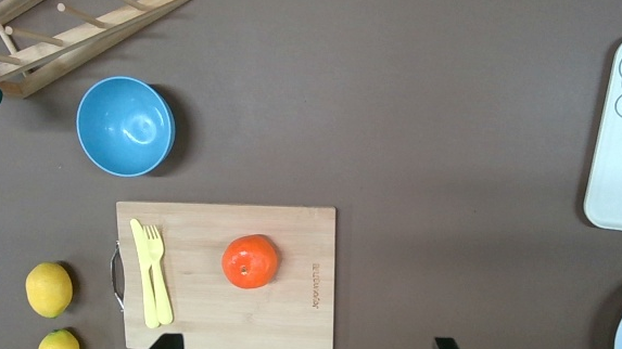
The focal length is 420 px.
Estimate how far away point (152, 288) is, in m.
0.642
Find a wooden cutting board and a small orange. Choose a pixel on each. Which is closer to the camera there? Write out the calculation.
Wooden cutting board: at (282, 319), depth ≈ 64.2 cm
Small orange: at (251, 259), depth ≈ 57.1 cm
Comparison: 57.1 < 64.2
Closer: small orange
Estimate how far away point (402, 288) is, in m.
0.632
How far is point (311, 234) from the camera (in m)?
0.616
